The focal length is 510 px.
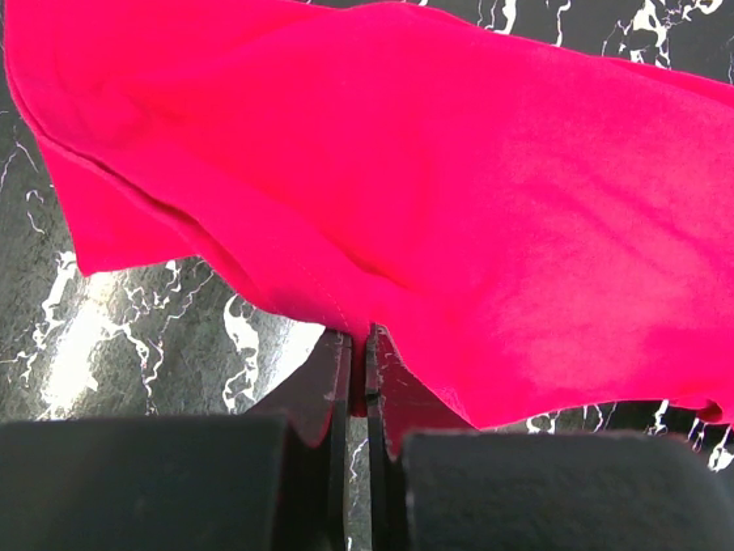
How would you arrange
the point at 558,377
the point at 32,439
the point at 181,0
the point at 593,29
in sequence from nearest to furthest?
the point at 32,439 < the point at 181,0 < the point at 593,29 < the point at 558,377

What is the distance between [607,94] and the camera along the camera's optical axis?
35.6 centimetres

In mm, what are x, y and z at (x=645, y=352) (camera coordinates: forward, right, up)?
(382, 211, -58)

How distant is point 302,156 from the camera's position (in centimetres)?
29.4

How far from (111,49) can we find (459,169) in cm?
21.0

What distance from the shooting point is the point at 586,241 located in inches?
14.26

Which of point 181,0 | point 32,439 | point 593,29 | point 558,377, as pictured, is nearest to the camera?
point 32,439

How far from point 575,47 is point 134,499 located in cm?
36.7

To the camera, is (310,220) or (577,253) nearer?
(310,220)

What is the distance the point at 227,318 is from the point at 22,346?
0.108 metres

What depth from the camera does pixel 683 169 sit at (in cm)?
38.1

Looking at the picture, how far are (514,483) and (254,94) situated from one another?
27.3 centimetres

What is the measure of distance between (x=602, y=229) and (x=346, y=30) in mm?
225

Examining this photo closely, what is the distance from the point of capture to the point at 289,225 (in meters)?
0.288

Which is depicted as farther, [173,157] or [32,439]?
[173,157]

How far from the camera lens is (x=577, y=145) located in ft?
1.189

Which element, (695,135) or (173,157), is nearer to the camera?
(173,157)

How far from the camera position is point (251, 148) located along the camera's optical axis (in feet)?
0.930

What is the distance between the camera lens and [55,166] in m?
0.264

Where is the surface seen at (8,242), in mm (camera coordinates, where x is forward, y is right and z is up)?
(266, -189, 17)

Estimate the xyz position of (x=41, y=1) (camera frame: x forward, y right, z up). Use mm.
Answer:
(245, -159, 133)

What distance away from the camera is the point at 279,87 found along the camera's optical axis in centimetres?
27.9

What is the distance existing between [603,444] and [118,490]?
3.1cm
